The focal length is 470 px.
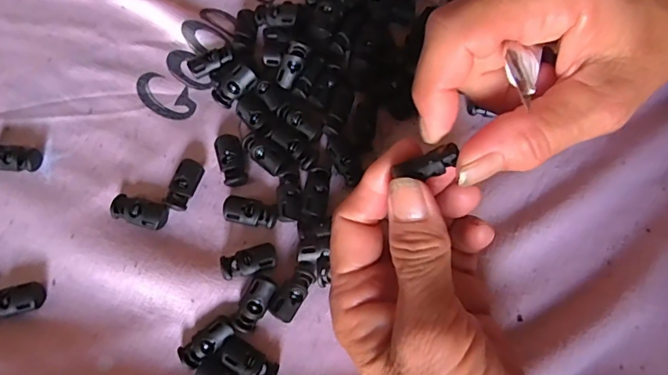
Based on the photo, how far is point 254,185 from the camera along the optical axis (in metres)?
0.257

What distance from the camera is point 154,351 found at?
227 mm

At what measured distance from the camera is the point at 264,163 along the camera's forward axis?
0.253 metres

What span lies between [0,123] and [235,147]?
13.8 cm

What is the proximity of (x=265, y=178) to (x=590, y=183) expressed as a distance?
0.575 feet

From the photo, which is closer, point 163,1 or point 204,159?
point 204,159

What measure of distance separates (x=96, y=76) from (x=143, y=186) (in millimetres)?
78

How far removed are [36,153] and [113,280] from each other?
87 millimetres

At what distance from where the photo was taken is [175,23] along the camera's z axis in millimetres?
285

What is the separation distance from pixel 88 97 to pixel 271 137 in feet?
0.372

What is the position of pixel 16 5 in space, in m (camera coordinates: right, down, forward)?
(-0.199, -0.114, 0.293)

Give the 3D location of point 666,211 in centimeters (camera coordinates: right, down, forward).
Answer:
(17.7, 1.3, 24.9)

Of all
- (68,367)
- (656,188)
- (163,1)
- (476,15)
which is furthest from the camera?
(163,1)

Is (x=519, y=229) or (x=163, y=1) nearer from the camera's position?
(x=519, y=229)

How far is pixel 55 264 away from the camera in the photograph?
0.794ft

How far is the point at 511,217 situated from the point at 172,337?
184 millimetres

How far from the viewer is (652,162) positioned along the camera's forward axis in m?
0.257

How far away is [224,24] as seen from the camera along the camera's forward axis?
286 mm

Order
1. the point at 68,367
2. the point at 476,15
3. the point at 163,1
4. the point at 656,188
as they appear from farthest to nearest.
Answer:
the point at 163,1, the point at 656,188, the point at 68,367, the point at 476,15

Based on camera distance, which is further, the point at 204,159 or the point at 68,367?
the point at 204,159

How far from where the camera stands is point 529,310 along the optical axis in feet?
0.773

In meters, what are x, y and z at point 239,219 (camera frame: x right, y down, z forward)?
(-0.049, 0.016, 0.243)

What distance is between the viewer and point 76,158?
262 millimetres
